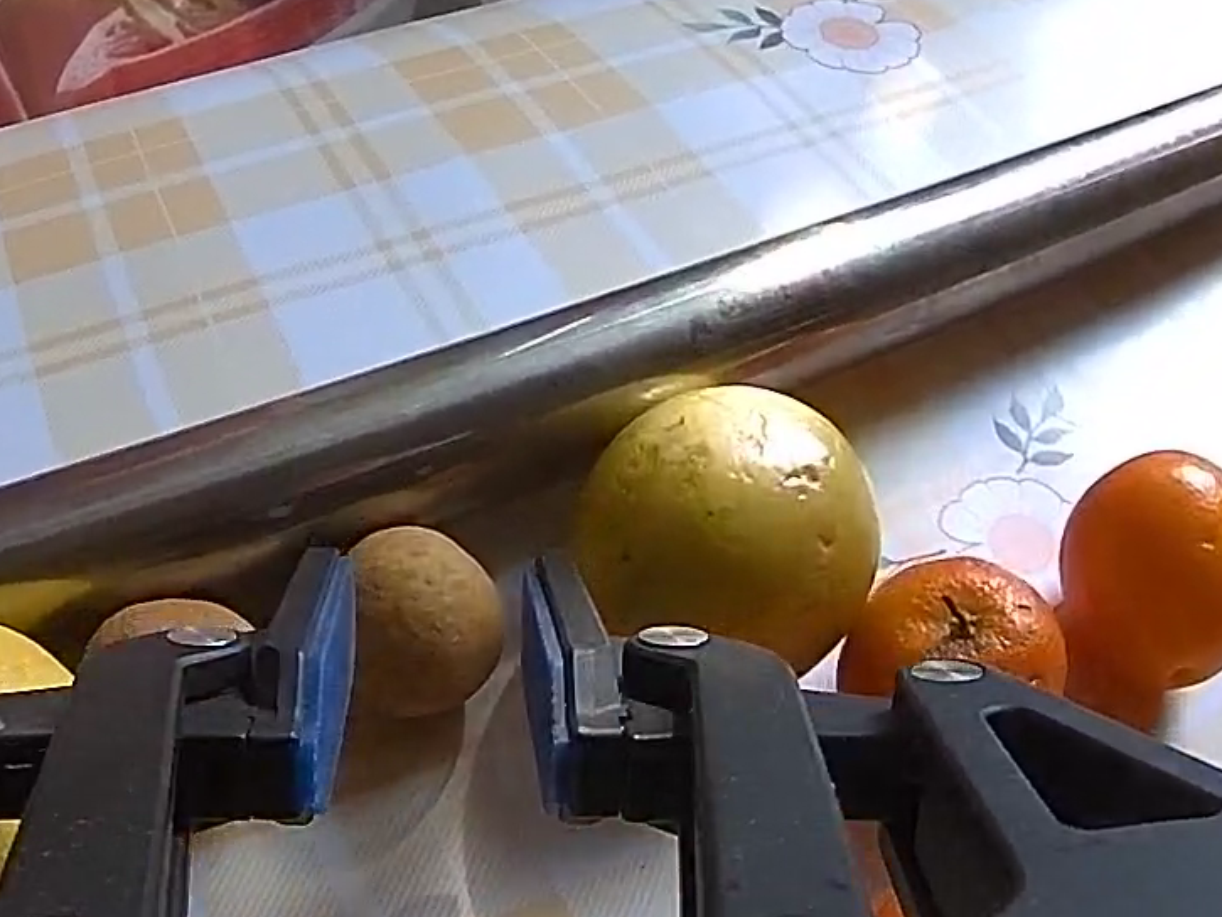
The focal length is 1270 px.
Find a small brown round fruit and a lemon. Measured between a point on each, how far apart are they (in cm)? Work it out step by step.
Small brown round fruit: at (427, 605), depth ≈ 17.9 cm
Lemon: at (725, 514), depth ≈ 16.9 cm
Gap in the image plane ≈ 4.4 cm
Depth gap = 17.9 - 16.9 = 1.0 cm
Straight-line distance = √(gap in the image plane² + depth gap²) = √(4.4² + 1.0²) = 4.5 cm
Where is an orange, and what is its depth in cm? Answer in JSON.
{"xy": [941, 605], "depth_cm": 16.7}
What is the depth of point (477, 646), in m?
0.180
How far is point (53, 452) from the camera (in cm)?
22.5
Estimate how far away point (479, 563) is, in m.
0.202
